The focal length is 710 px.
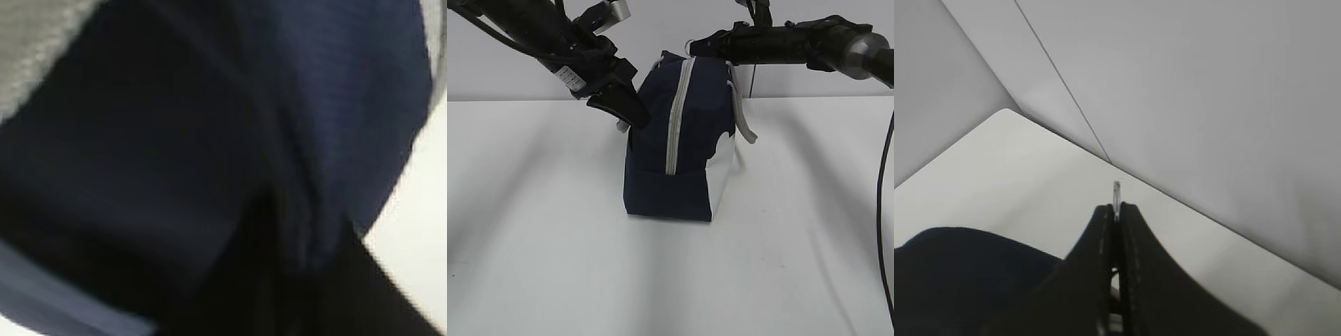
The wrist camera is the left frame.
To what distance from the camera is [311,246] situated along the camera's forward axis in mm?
97

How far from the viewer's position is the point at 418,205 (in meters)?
0.37

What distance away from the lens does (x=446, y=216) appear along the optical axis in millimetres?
373

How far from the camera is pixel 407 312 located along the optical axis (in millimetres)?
84

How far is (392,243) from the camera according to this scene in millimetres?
360

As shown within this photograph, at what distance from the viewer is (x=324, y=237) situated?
0.331 feet

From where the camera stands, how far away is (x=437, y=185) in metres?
0.37

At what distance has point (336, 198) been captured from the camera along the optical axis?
0.312ft

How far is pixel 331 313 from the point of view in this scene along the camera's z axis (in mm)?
85
